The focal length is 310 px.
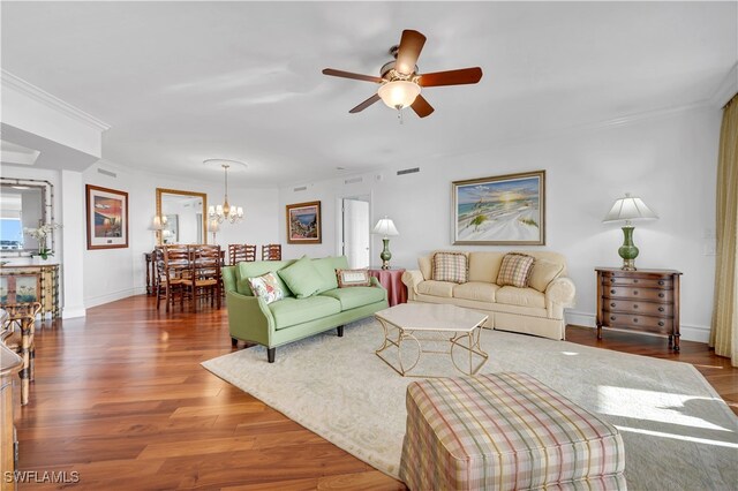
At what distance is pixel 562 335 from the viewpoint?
11.2ft

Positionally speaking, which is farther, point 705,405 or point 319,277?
point 319,277

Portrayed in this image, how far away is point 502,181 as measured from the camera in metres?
4.62

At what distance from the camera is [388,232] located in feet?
17.5

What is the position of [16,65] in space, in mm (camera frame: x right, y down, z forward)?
(-2802, -1435, 2455)

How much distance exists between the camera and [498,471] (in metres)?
1.01

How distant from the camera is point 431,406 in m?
1.28

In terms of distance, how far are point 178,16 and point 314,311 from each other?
255cm

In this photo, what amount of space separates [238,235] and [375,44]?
664 cm

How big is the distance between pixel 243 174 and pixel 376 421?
6022 millimetres

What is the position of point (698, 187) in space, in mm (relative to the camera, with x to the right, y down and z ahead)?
(3581, -633, 3357)

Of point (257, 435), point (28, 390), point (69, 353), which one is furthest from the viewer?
point (69, 353)

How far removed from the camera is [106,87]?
2.81 metres

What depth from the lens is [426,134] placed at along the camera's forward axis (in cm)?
427

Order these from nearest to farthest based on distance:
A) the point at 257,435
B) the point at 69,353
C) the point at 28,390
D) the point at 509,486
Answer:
the point at 509,486, the point at 257,435, the point at 28,390, the point at 69,353

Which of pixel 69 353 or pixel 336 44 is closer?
pixel 336 44

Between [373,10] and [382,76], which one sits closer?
[373,10]

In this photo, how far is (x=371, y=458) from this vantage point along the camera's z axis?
1598mm

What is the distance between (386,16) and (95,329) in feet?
15.7

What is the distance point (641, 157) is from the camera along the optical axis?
3639 millimetres

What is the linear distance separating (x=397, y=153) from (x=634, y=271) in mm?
3569

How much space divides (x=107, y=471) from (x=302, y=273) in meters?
2.28

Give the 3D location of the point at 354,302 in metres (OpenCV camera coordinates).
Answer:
(-0.17, 0.68, 3.70)
